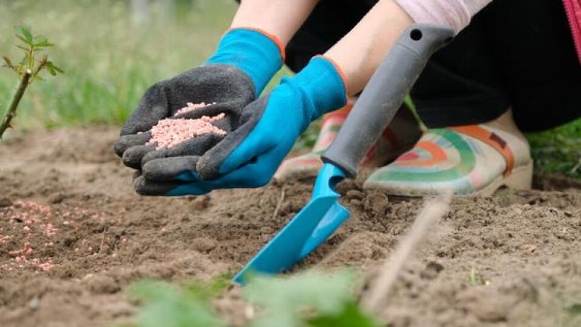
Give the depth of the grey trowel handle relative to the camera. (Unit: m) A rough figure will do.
1.08 m
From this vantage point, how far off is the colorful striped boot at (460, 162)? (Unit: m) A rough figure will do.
1.30 m
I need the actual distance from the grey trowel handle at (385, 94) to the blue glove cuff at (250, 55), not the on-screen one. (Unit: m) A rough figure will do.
0.19 m
